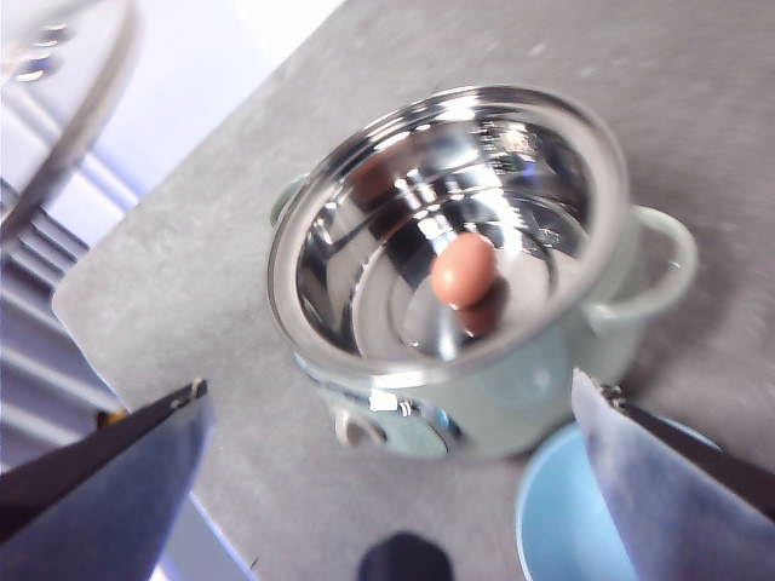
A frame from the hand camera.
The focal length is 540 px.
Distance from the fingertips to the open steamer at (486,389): 0.161 m.
